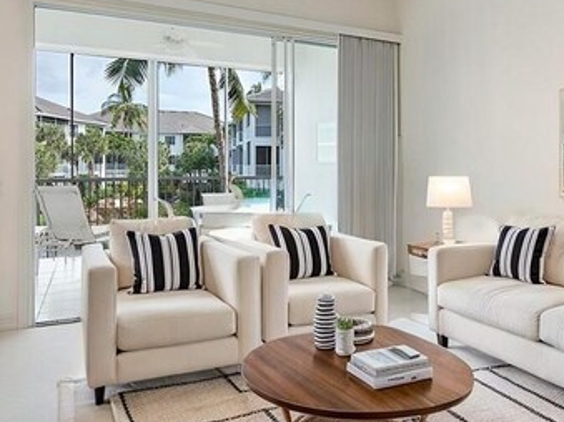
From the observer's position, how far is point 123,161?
443cm

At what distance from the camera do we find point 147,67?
4.41m

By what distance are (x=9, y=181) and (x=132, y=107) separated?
3.90 ft

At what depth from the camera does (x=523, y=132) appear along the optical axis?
375 cm

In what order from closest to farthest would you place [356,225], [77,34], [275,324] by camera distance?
[275,324], [77,34], [356,225]

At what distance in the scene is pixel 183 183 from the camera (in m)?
4.62

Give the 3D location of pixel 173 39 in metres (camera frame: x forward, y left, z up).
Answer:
(4.42, 0.94, 1.51)

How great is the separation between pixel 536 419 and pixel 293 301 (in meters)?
1.34

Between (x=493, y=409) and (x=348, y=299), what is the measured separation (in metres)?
0.97

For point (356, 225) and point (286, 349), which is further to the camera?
point (356, 225)

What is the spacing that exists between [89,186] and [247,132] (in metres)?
1.46

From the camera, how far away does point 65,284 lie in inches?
185

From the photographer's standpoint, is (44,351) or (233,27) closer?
(44,351)

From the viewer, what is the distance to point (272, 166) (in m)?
4.81

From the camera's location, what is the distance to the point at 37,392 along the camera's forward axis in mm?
2825

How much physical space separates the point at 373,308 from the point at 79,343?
196 centimetres

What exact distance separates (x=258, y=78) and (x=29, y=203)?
220 cm

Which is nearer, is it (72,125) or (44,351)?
(44,351)

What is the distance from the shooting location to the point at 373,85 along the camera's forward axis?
4868 millimetres

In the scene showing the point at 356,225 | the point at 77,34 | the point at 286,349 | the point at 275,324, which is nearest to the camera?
the point at 286,349

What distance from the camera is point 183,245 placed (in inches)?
127

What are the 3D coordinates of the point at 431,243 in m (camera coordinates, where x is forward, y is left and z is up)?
(4.39, -1.26, -0.26)

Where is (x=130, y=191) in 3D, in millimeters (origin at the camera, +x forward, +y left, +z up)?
(4477, 1296, 178)
